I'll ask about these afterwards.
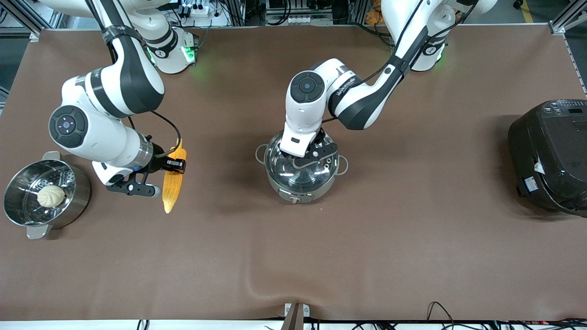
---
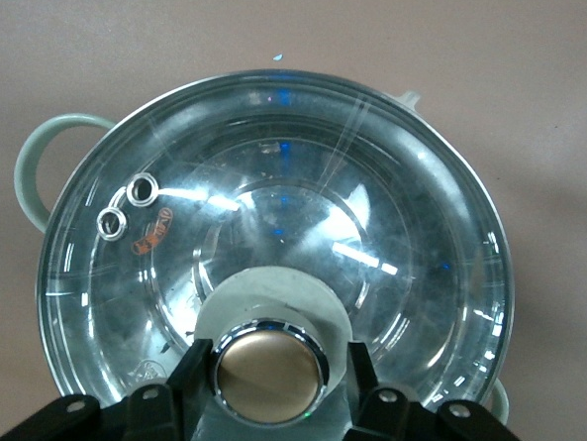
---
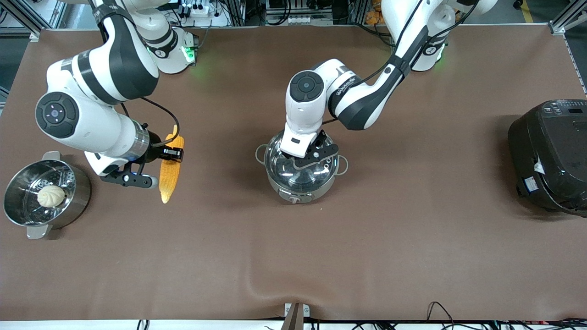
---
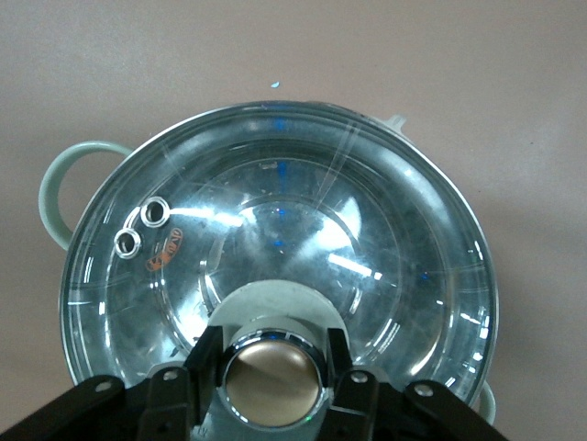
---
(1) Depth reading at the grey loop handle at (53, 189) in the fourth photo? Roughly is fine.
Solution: 200 millimeters
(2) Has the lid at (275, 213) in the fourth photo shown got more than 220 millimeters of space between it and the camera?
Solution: yep
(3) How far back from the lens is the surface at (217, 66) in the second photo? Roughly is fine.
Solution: 305 millimeters
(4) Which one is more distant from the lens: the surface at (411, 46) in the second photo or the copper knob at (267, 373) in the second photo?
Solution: the surface at (411, 46) in the second photo
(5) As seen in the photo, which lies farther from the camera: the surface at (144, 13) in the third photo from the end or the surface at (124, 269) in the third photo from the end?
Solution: the surface at (144, 13) in the third photo from the end
